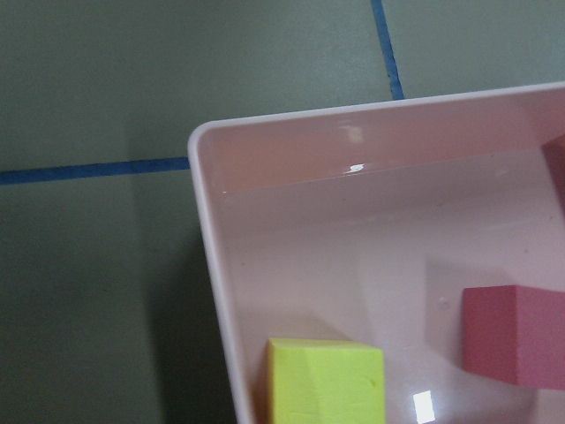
<question>checking depth order, point column 32, row 386 or point column 331, row 39 nearer the camera?</question>
<answer>point column 32, row 386</answer>
<question>So how far away from us is point column 273, row 358 in this picture?</question>
<answer>0.236 m</answer>
<question>Need depth of point column 257, row 378 from the camera.</question>
<answer>0.283 m</answer>
